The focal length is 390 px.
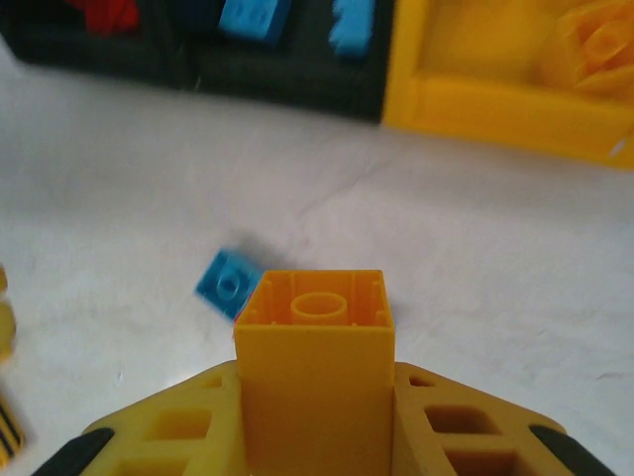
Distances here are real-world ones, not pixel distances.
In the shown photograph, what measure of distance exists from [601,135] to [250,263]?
19.0cm

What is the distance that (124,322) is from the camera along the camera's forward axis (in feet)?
0.87

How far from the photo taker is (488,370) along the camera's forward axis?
0.21 meters

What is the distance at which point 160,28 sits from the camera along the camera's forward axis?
19.7 centimetres

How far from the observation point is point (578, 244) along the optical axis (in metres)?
0.20

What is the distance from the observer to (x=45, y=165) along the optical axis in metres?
0.28

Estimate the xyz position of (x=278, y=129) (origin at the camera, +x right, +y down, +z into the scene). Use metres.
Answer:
(-0.021, -0.068, 0.242)

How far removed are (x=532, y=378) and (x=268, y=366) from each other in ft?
0.62

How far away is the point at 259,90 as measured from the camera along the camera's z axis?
0.688 ft

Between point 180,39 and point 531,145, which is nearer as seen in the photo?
point 531,145

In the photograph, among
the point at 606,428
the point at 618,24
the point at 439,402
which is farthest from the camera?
the point at 606,428

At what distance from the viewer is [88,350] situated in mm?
270

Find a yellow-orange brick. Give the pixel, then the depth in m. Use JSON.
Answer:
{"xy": [315, 337], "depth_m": 0.074}

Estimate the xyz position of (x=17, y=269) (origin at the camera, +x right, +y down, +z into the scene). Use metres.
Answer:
(-0.218, 0.022, 0.285)

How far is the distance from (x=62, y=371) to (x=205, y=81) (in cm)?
22.4

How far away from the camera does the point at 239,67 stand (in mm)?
204

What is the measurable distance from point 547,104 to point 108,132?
266 mm

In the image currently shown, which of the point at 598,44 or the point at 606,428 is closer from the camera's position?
the point at 598,44
